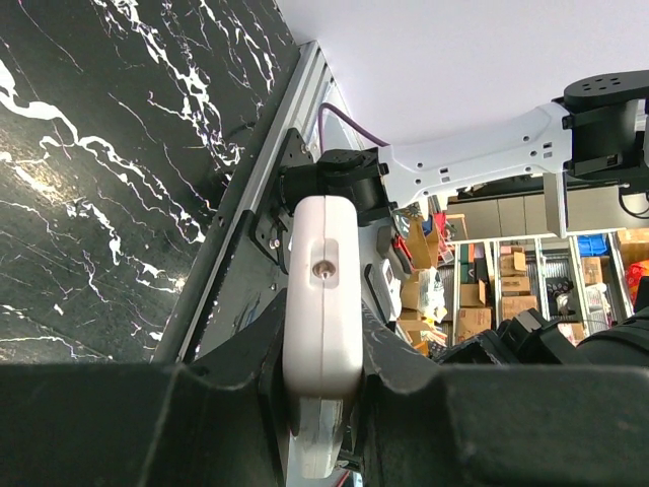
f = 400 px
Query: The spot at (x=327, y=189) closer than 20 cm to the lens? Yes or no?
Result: No.
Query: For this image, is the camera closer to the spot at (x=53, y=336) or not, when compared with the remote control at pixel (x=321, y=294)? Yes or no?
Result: No.
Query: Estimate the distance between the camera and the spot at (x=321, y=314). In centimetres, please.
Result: 8.4 cm.
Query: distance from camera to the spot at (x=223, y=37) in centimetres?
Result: 45.5 cm.
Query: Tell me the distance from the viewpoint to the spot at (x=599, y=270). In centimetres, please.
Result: 341.3 cm.
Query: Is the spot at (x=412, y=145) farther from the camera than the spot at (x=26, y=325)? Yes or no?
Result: Yes.
